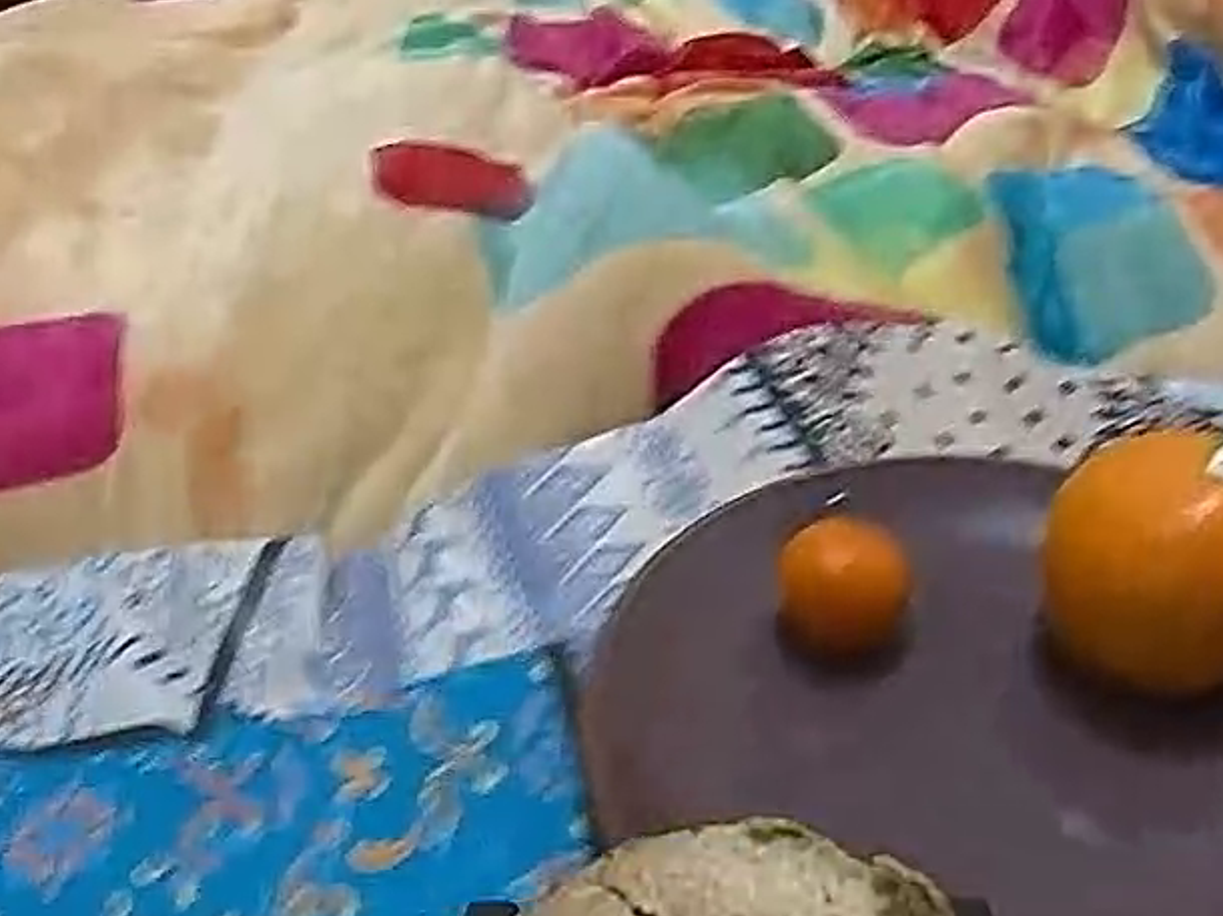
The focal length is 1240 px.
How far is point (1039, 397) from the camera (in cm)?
43.8
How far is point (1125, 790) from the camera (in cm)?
27.1
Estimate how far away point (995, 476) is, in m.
0.340
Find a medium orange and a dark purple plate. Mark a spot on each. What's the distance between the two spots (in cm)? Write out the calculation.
Medium orange: pixel (1173, 560), depth ~ 26.2 cm
Dark purple plate: pixel (1129, 854), depth ~ 25.7 cm
Offset in the image plane ~ 6.6 cm
Depth offset = 26.2 - 25.7 = 0.5 cm
Straight-line distance = sqrt(offset in the image plane**2 + depth offset**2) = sqrt(6.6**2 + 0.5**2) = 6.6 cm
